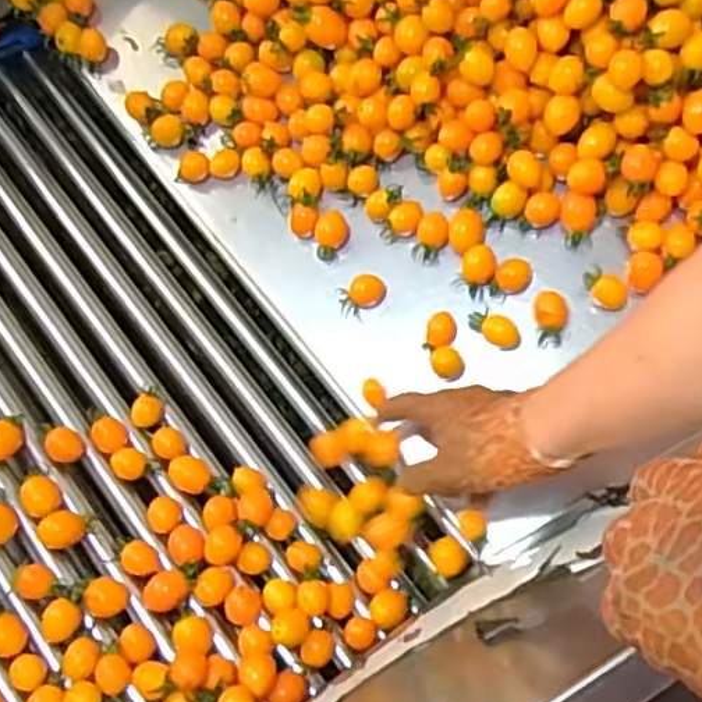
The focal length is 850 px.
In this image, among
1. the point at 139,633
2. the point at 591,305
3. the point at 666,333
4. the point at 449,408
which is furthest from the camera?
the point at 591,305

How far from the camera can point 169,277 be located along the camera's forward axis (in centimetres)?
72.8

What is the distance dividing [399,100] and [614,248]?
197 millimetres

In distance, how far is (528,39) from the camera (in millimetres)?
592

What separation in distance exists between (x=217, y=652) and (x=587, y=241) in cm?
39.3

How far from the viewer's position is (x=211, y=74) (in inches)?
27.19

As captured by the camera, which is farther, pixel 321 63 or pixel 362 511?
pixel 321 63

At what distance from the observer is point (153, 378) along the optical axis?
0.670 meters

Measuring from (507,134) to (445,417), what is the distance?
0.779 feet

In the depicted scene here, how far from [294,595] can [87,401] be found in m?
0.218

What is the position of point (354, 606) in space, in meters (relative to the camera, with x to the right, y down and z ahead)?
(0.003, 0.184, 0.606)

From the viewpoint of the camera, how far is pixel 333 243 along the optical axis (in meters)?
0.656

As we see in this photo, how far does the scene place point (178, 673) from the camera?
1.780ft

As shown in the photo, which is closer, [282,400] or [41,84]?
[282,400]

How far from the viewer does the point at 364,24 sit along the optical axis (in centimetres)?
65.3

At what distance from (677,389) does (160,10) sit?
605 millimetres

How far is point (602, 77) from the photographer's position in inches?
22.67

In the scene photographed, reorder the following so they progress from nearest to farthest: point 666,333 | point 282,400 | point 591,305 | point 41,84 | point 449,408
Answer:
point 666,333
point 449,408
point 591,305
point 282,400
point 41,84

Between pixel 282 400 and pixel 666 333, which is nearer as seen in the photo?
pixel 666 333

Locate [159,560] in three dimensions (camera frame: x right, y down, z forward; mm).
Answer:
(-134, 147, 593)

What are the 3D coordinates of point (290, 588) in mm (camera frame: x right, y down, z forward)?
(-42, 167, 592)

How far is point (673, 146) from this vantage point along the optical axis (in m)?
0.584

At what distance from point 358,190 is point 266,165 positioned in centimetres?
7.5
